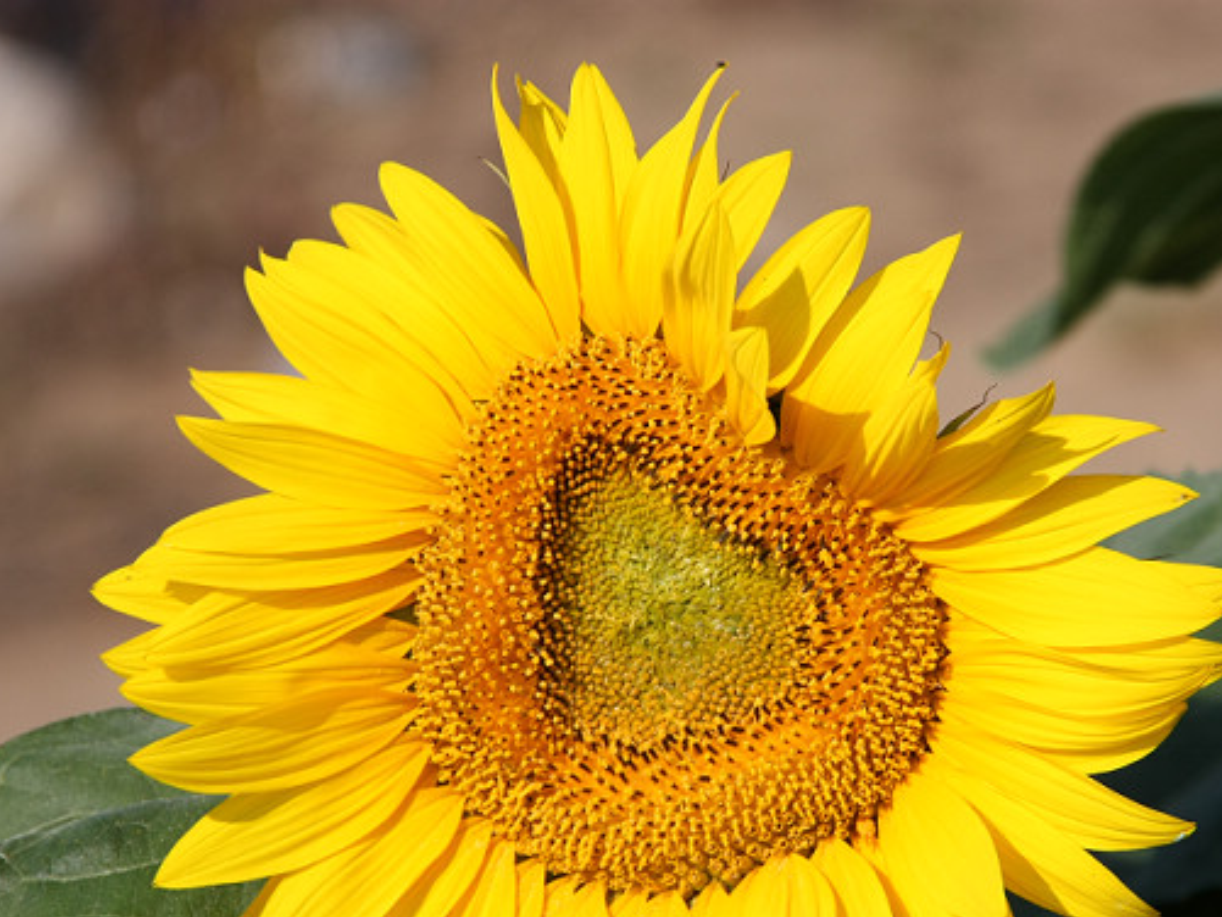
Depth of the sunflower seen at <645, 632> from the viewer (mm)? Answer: 492 millimetres
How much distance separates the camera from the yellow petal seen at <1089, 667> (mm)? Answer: 460 millimetres
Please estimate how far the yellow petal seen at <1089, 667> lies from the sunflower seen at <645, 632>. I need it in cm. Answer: 8.3 centimetres
